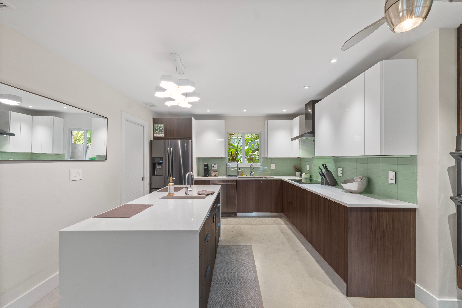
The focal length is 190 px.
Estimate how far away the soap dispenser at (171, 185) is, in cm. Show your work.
Edge pixels: (171, 177), (170, 195)
Actual size ≈ 22.6 cm
Size in pixels = √((171 − 170)² + (195 − 177)²) = 18 px
Depth = focal length × actual size / size in pixels = 190 × 22.6 / 18 = 238.6 cm
